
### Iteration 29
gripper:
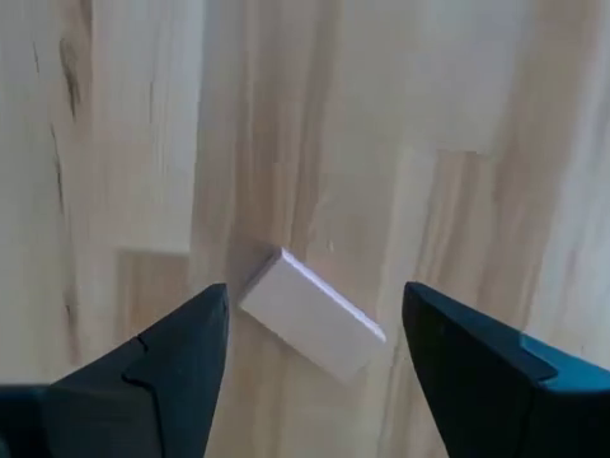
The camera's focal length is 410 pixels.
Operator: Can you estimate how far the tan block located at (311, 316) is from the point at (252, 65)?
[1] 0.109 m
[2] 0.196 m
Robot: [1] 0.109 m

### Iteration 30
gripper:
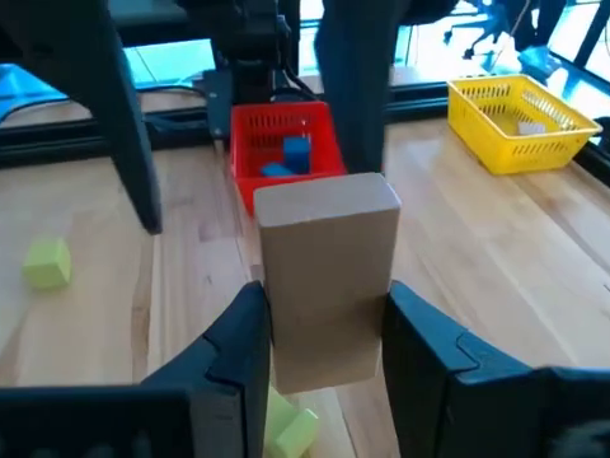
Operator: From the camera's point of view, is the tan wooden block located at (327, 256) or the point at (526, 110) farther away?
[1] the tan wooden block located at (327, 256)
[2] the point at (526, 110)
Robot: [2] the point at (526, 110)
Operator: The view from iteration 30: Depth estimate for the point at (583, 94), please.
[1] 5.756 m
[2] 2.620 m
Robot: [2] 2.620 m
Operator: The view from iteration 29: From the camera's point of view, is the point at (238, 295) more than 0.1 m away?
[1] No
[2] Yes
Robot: [2] Yes

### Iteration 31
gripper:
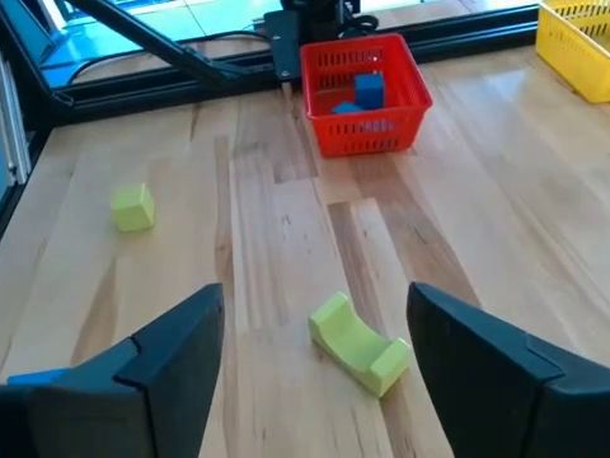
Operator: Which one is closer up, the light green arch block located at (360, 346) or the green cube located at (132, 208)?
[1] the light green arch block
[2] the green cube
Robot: [1] the light green arch block
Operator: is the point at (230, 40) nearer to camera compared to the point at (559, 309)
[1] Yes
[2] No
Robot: [2] No

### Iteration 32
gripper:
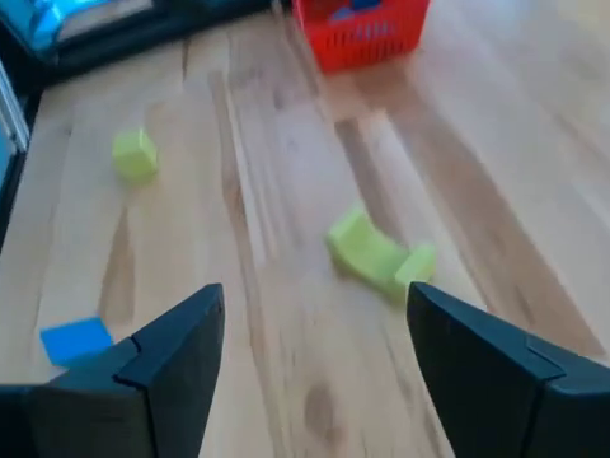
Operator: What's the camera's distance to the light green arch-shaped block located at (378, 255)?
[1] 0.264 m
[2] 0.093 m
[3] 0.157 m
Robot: [1] 0.264 m
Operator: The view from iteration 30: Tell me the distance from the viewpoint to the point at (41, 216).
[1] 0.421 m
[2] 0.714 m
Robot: [1] 0.421 m
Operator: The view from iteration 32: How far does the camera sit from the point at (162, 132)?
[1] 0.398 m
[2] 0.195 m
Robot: [1] 0.398 m
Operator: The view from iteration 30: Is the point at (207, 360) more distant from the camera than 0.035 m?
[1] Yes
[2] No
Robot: [1] Yes
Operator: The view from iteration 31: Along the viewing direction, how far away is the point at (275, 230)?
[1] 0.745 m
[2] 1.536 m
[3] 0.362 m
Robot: [3] 0.362 m
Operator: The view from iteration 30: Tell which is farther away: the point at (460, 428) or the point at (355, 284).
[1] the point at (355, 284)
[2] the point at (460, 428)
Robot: [1] the point at (355, 284)
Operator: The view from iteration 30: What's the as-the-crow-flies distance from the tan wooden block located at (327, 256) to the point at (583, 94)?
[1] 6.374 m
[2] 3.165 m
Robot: [2] 3.165 m
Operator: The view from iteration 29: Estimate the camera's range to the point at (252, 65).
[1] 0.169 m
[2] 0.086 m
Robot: [1] 0.169 m
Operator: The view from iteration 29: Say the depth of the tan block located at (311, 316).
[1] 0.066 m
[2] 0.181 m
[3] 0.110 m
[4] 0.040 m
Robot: [2] 0.181 m
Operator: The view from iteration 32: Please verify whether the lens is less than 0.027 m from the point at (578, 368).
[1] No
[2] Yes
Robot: [1] No
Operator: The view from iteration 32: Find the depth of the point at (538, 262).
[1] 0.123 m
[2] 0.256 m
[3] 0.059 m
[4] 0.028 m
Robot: [2] 0.256 m
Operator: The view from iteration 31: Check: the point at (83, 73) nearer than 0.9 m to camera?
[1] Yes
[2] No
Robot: [1] Yes
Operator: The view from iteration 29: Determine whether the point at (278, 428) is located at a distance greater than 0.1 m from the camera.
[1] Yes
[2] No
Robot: [1] Yes
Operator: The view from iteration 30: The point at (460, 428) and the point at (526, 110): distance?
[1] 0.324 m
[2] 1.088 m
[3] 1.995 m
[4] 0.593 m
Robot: [4] 0.593 m
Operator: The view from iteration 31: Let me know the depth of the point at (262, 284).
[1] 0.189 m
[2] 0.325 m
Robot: [2] 0.325 m
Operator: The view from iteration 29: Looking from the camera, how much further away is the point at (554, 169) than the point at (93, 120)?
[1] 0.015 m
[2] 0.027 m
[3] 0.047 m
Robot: [2] 0.027 m
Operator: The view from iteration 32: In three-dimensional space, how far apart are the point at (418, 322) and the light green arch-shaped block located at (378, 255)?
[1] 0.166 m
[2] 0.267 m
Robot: [1] 0.166 m
